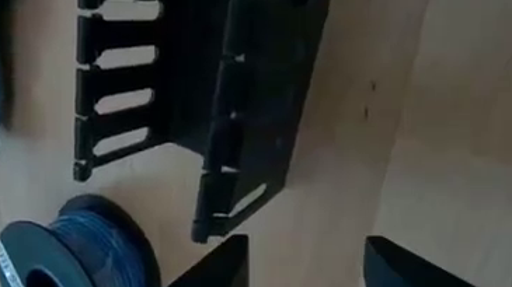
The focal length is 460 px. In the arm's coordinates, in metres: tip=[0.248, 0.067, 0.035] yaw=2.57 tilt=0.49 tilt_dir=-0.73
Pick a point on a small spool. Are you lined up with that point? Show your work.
Small spool: at (76, 266)
Where the gripper would land: (365, 202)
Error right in the picture ≈ -0.104 m
Error up in the picture ≈ -0.035 m
Picture right, in the arm's axes = (cos(yaw), sin(yaw)) = (cos(2.57), sin(2.57)) = (-0.841, 0.541)
Picture up, in the arm's axes = (-sin(yaw), cos(yaw)) = (-0.541, -0.841)
Move = error right × picture right + error up × picture up = -0.104 × (-0.841, 0.541) + (-0.035) × (-0.541, -0.841) = (0.106, -0.027) m
Goal = tip + move = (0.248, 0.067) + (0.106, -0.027) = (0.354, 0.040) m
Distance to move = √(0.106² + (-0.027)²) = 0.109 m
Lined up (within 0.02 m)? 0.109 ≥ 0.02, so no
